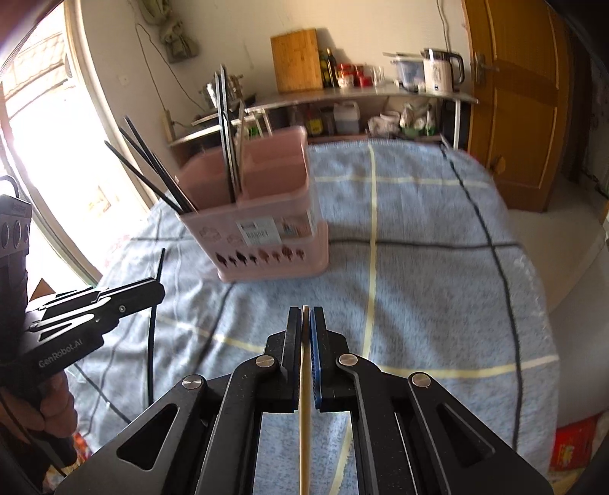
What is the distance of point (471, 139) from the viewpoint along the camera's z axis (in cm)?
93.1

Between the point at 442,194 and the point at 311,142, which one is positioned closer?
the point at 442,194

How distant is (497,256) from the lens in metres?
0.216

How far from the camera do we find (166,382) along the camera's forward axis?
0.685ft

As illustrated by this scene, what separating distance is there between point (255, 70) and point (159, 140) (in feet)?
2.644

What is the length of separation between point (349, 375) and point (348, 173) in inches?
15.46

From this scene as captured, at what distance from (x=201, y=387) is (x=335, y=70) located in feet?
5.223

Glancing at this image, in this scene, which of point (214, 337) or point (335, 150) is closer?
point (214, 337)

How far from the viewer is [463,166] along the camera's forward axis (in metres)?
0.356

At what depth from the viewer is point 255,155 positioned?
0.847 feet

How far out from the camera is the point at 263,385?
71mm

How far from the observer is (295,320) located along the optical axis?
0.349 feet

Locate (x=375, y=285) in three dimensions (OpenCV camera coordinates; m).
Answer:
(0.077, 0.031, 0.240)

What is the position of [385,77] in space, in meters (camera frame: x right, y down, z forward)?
(0.510, -1.101, 1.066)

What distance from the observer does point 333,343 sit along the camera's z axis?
0.091 meters

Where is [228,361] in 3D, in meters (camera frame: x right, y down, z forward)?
(-0.077, 0.110, 0.218)

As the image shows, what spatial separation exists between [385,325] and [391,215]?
0.531ft

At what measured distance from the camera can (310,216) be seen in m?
0.221

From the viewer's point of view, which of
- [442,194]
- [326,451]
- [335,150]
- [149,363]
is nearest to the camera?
[326,451]

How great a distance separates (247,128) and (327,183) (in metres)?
1.098

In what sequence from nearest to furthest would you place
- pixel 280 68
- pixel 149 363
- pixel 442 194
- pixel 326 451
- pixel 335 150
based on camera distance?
pixel 326 451, pixel 149 363, pixel 442 194, pixel 335 150, pixel 280 68

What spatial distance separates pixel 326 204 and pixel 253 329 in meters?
0.213
